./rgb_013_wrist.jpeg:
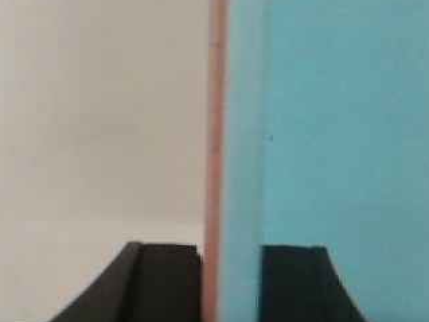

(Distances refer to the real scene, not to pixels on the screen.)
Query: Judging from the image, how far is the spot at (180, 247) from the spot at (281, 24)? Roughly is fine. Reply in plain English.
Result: That's roughly 107 millimeters.
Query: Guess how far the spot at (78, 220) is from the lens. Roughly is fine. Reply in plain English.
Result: It's 252 millimeters away.
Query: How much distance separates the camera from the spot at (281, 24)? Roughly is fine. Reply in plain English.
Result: 200 millimeters, roughly.
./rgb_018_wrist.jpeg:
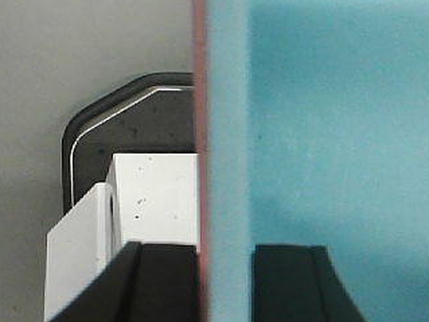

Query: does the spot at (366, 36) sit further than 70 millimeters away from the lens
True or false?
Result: True
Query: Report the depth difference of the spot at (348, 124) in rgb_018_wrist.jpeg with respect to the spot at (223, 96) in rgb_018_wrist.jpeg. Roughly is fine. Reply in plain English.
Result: My estimate is 95 millimeters.
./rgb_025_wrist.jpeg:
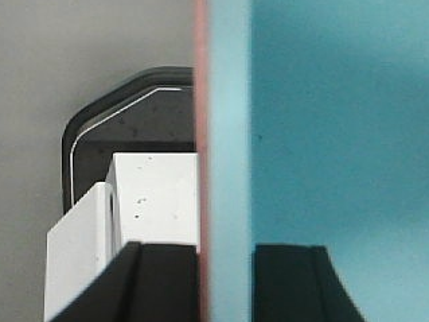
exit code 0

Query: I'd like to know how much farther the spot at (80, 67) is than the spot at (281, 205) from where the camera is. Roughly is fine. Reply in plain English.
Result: The spot at (80, 67) is 844 millimeters farther back.
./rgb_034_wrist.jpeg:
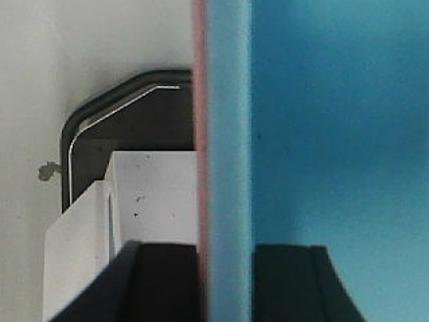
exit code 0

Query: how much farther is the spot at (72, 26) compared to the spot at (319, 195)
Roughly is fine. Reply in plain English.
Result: Close to 823 millimeters.
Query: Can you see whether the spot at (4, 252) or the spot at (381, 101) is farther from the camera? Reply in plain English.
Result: The spot at (4, 252) is further.
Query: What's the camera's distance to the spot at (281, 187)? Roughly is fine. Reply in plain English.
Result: I'd estimate 168 millimeters.
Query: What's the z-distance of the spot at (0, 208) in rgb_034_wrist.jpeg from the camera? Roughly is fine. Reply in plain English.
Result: 1054 millimeters, roughly.
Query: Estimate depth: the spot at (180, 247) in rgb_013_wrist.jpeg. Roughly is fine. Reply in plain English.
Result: It's 113 millimeters away.
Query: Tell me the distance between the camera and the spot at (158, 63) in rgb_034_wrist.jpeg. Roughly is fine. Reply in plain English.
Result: Maybe 1027 millimeters.
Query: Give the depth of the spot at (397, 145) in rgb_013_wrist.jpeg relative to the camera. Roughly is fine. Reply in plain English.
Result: Roughly 191 millimeters from the viewpoint.
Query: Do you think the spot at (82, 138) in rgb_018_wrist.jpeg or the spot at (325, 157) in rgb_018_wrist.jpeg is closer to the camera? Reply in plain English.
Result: The spot at (325, 157) in rgb_018_wrist.jpeg is closer to the camera.
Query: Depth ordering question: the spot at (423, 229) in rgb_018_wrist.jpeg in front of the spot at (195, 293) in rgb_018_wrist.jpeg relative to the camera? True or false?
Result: False
